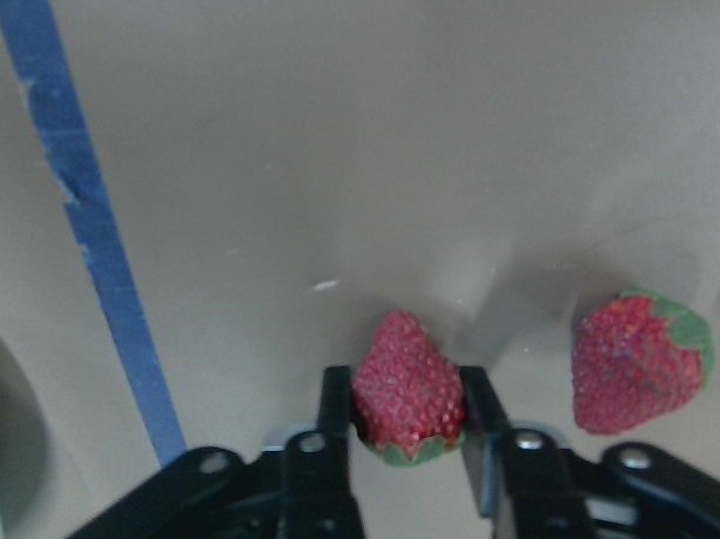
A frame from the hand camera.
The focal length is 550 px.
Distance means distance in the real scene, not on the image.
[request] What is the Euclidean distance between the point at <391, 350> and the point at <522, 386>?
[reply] Just about 5.2 cm.
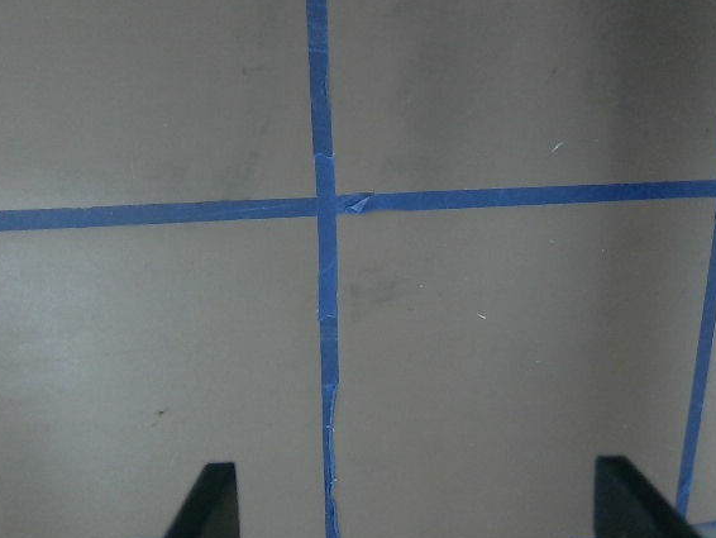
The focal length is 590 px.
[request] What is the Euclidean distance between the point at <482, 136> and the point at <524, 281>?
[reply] Just about 8.6 cm.
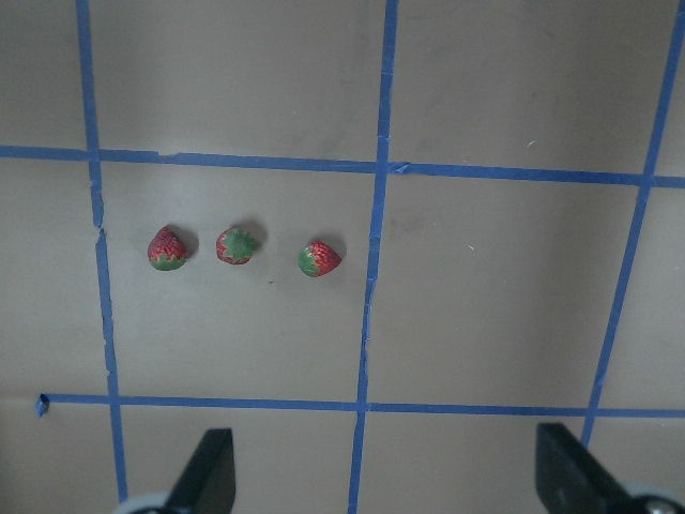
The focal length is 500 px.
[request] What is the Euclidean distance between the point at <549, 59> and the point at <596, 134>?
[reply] Just about 7.6 cm.
